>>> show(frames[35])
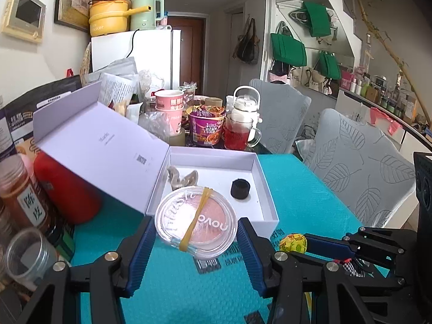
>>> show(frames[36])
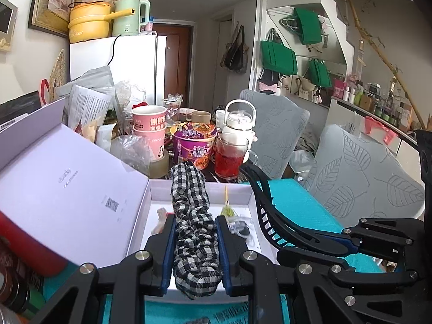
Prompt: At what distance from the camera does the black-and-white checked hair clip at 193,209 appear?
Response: 4 inches.

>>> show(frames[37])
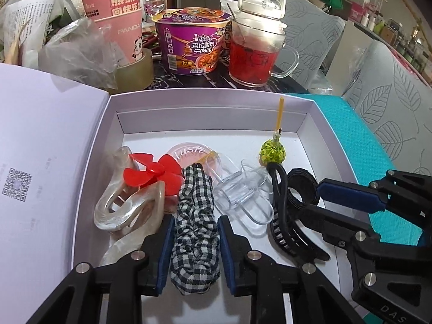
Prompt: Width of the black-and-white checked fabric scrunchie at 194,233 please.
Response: 1 inch.

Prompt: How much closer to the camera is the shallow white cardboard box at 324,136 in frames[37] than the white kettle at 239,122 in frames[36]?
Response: 13 inches.

